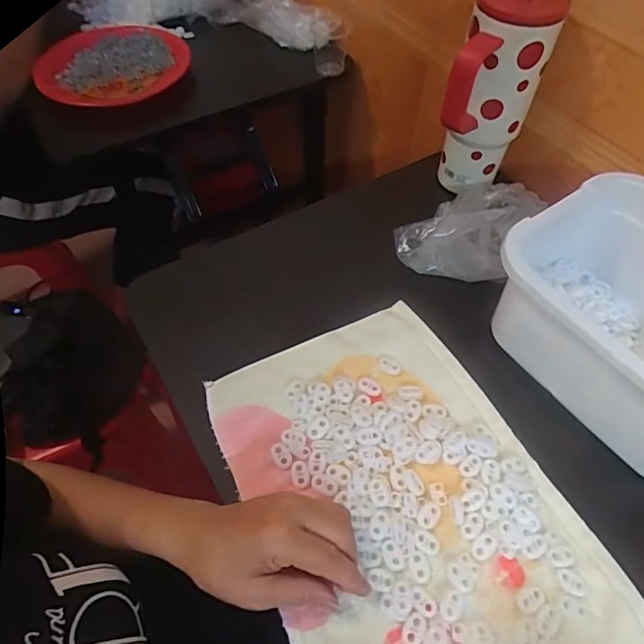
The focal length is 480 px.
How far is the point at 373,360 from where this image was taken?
46.7cm

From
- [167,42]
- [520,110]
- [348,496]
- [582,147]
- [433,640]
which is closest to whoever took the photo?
[433,640]

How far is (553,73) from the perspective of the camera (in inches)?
19.94

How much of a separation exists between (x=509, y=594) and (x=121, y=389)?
1.920ft

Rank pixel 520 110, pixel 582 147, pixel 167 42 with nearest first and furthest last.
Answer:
1. pixel 520 110
2. pixel 582 147
3. pixel 167 42

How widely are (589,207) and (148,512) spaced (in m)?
0.476

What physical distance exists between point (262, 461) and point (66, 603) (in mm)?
169

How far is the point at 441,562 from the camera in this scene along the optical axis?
0.363m

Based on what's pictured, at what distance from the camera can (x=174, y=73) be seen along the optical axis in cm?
76.9

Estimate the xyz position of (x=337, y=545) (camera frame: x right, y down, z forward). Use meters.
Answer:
(0.011, 0.156, 0.332)

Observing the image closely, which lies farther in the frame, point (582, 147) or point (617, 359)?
point (582, 147)

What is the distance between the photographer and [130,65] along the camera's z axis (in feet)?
2.654

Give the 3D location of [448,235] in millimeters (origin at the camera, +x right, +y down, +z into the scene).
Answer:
(117, -80, 439)

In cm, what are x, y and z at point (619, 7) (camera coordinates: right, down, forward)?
(26.8, -28.3, 42.8)

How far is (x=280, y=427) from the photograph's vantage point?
427mm

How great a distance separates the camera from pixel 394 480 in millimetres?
396

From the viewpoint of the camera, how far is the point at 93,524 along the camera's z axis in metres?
0.379

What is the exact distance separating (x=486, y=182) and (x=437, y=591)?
0.468 metres

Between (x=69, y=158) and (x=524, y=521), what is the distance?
860mm

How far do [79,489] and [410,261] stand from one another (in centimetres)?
36.0

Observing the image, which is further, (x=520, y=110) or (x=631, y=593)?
(x=520, y=110)

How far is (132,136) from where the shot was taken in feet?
2.353

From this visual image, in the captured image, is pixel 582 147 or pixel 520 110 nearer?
pixel 520 110
